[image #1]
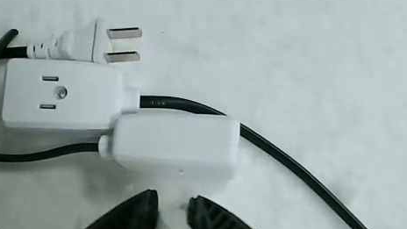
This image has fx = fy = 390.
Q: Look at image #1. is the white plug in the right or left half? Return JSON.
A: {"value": "left"}
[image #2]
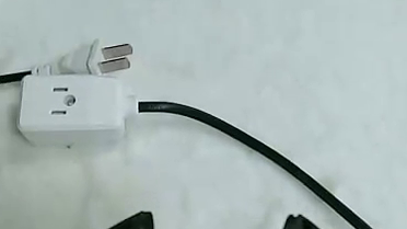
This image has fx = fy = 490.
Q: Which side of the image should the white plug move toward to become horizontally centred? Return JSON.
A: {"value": "right"}
